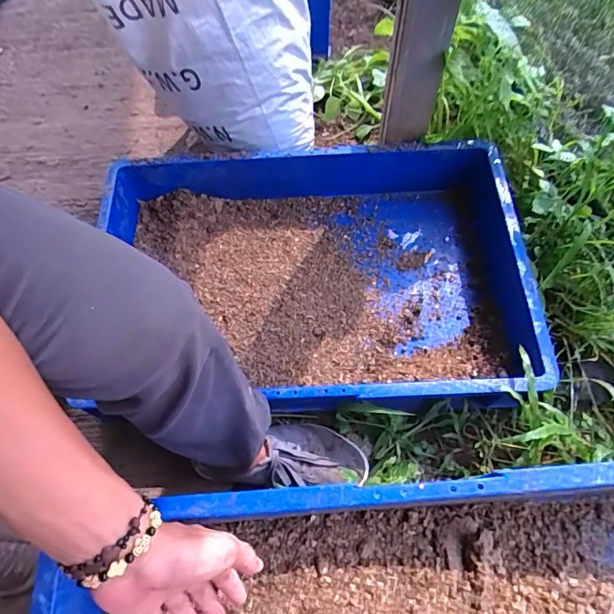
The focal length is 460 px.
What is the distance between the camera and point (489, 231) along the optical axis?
2.764ft

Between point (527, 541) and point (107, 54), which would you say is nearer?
point (527, 541)

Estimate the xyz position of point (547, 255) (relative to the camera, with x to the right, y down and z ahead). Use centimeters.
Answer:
(39.4, -8.5, 75.3)

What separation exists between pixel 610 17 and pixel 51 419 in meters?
1.269

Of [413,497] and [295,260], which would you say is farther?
[295,260]

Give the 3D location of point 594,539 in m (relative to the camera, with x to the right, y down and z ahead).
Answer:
(0.303, 0.245, 0.484)

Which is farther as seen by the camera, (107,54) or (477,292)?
(107,54)

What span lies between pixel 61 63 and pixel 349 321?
3.310ft

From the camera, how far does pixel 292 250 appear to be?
2.854 ft

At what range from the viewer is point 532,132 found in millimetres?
822

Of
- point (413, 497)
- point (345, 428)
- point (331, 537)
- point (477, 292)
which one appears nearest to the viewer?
point (413, 497)

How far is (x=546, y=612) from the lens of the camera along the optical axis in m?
0.439

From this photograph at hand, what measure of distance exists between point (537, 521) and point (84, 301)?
19.58 inches

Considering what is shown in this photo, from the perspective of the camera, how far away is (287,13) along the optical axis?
761mm

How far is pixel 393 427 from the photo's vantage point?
0.712 metres

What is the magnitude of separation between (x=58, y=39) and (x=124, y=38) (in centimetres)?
67.2

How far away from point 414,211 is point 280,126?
0.304 metres

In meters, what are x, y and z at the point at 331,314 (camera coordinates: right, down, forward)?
(0.043, 0.013, 0.809)

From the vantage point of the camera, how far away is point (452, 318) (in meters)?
0.810

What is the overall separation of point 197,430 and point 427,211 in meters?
0.627

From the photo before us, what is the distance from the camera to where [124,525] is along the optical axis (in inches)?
11.41

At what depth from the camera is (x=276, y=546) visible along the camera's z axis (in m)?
0.467

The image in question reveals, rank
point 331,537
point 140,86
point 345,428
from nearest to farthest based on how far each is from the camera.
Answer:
point 331,537
point 345,428
point 140,86
